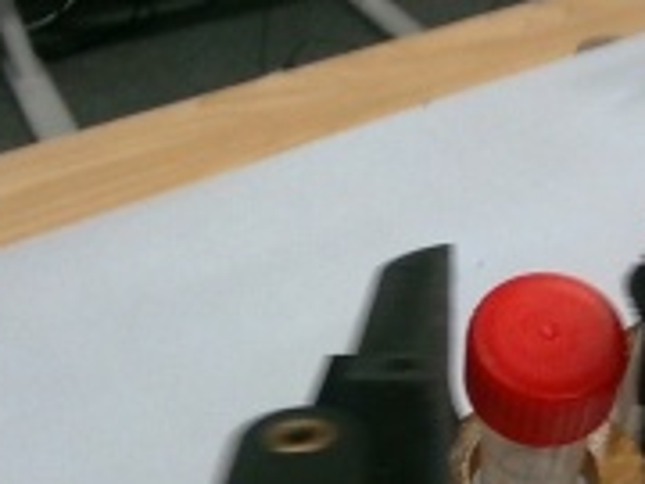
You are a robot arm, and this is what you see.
From where the picture was taken, point (191, 464) is about 24.1 cm away.
The estimated depth of point (223, 270) from the camera is 30.5 cm.
Point (141, 295) lies at roughly 29.8 cm from the camera.
Measured from the camera, point (159, 331) is 28.4 cm away.
Of point (77, 8) and point (567, 457), the camera is farther from point (77, 8).
Straight-line distance, point (567, 457) to point (77, 8): 200.9 cm.
The range from the camera to point (1, 453) is 25.0 cm.
The estimated distance from point (159, 331) to point (141, 295) is 2.0 cm.
